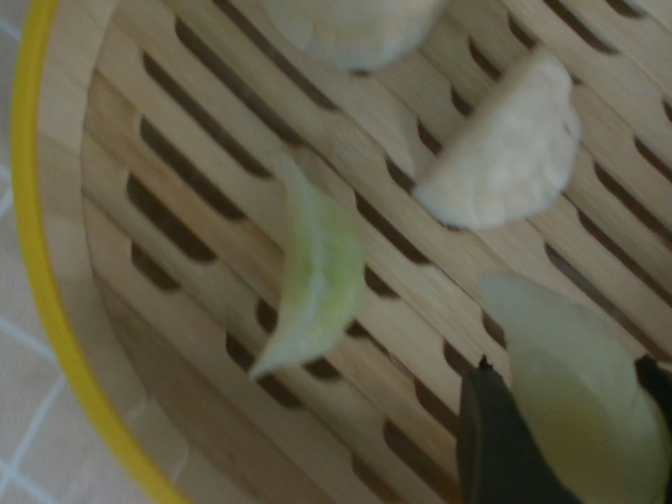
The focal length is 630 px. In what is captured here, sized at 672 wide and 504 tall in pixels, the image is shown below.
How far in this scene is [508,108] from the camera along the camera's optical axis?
0.182 m

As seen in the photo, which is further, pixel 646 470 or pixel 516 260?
pixel 516 260

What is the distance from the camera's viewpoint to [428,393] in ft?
0.628

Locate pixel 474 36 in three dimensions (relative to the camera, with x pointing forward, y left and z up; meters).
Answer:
(0.199, -0.043, 0.066)

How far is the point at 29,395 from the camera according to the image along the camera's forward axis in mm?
213

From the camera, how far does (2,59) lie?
21.6cm

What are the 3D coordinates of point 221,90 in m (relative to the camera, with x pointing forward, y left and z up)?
(0.195, 0.035, 0.050)

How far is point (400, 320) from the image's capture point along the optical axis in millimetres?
192

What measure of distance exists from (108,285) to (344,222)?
0.244ft

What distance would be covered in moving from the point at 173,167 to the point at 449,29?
3.72 inches

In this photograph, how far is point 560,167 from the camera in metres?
0.189

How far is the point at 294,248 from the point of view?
0.607ft

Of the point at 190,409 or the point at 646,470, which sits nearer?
the point at 646,470

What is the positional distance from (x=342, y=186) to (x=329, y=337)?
0.046 meters

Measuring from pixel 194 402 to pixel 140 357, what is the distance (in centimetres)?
2.1

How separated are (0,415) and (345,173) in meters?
0.143

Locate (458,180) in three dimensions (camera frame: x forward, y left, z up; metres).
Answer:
(0.184, -0.035, 0.020)

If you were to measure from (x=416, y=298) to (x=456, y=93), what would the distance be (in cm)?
6.5

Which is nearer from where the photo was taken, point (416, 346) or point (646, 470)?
point (646, 470)

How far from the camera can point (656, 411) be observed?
0.099 m

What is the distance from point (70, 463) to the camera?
213 mm
